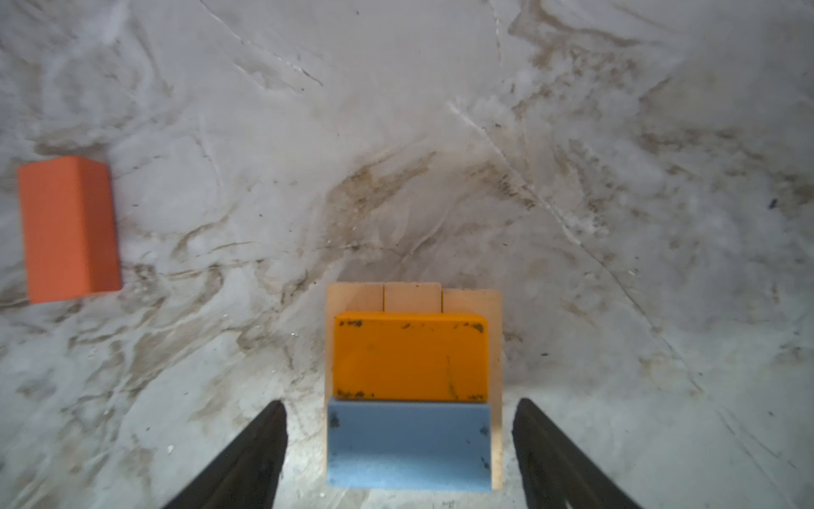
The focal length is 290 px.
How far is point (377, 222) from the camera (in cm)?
13.7
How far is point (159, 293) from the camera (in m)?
0.141
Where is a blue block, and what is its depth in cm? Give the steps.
Location: (397, 444)
Opposite edges: (327, 443), (490, 447)
Span in pixels = √((490 - 327)² + (447 - 443)²) = 163 px
True span ≈ 6.0 cm
Distance from the camera = focal length × true span / span in pixels = 290 × 6.0 / 163 = 10.7 cm
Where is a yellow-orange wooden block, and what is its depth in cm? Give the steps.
Location: (402, 356)
Opposite edges: (333, 355), (488, 357)
Span in pixels = √((488 - 333)² + (357 - 355)²) = 155 px
True span ≈ 5.8 cm
Distance from the camera = focal length × true span / span in pixels = 290 × 5.8 / 155 = 10.9 cm
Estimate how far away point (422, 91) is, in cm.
13.9
